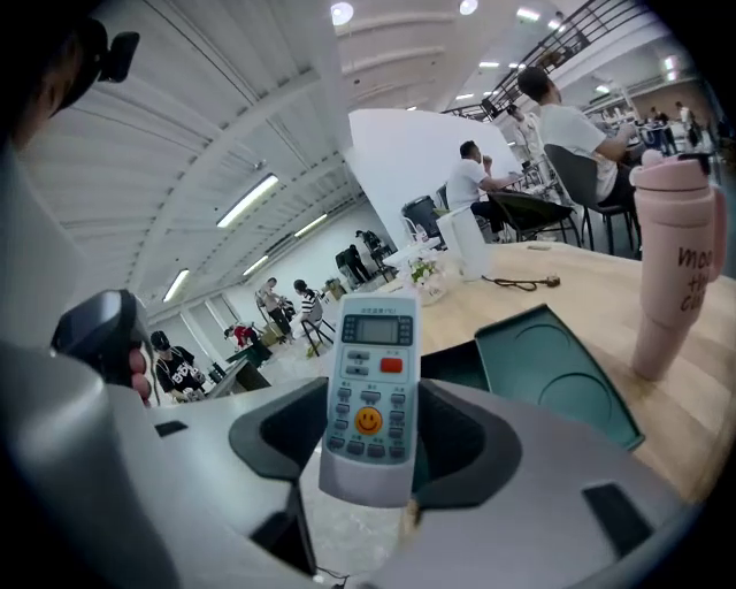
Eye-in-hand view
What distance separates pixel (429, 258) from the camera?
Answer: about 56 cm
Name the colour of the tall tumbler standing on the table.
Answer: Pale pink
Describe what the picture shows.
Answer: A gripper holds a remote control with a smiley face on it beside a wooden table with a tumbler and a green tray or box, while people sit and work in a large white-walled room behind.
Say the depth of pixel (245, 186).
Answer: about 210 cm
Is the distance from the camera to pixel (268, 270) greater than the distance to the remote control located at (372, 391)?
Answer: yes
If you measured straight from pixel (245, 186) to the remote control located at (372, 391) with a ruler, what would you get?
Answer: about 330 cm
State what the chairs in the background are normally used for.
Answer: Sitting on
